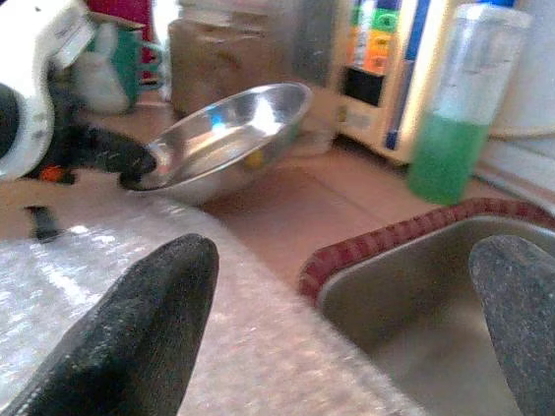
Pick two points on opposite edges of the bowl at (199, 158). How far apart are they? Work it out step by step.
Actual size ~ 14.2 cm
Opposite edges: (137, 189), (310, 103)
Size in pixels = sqrt((310 - 137)**2 + (189 - 103)**2) = 193 px
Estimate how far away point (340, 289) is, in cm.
28.9
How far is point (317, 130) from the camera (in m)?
0.443
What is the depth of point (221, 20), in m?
0.399
